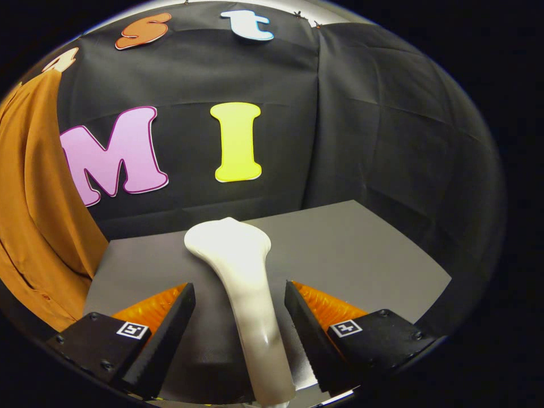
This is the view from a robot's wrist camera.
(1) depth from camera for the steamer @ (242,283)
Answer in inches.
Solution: That's 5.9 inches.
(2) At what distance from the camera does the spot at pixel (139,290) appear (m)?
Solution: Somewhere near 0.160 meters.
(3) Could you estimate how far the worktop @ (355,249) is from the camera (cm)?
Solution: 24.5 centimeters from the camera.
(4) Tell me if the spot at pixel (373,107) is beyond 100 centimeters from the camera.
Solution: no
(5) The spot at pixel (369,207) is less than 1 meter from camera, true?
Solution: yes
